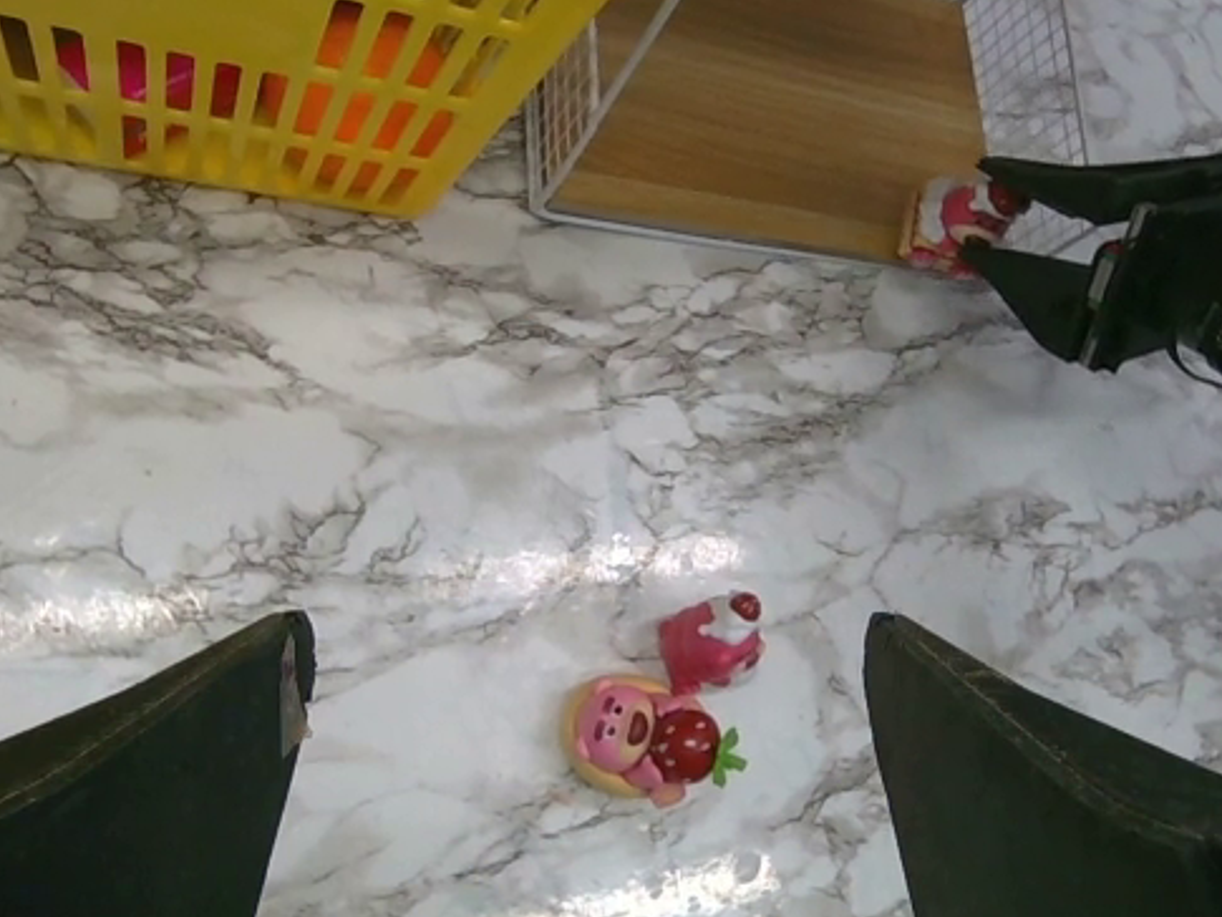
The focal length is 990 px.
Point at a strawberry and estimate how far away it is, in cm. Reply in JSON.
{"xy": [689, 751], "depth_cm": 40.3}
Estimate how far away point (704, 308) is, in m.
0.513
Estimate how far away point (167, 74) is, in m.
0.331
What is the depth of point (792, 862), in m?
0.468
